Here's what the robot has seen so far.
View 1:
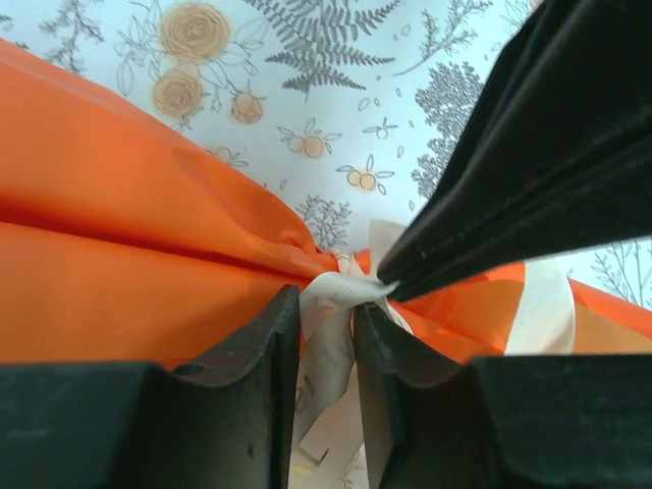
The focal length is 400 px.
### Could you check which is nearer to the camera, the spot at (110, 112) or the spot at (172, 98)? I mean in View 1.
The spot at (110, 112).

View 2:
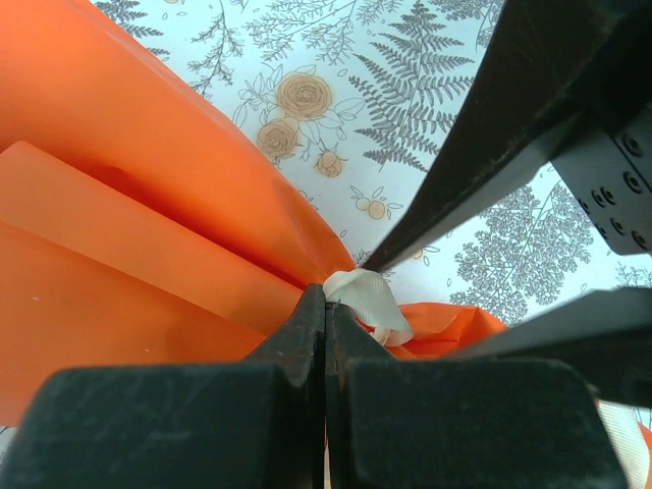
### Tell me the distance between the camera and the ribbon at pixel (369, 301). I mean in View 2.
0.134 m.

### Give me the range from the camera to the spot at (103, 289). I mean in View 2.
0.140 m.

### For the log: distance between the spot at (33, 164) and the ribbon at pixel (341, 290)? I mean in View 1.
0.109 m.

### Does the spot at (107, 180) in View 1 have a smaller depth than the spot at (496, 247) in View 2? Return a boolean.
True

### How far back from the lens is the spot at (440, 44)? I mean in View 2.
0.314 m.

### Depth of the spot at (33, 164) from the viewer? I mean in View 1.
0.129 m.

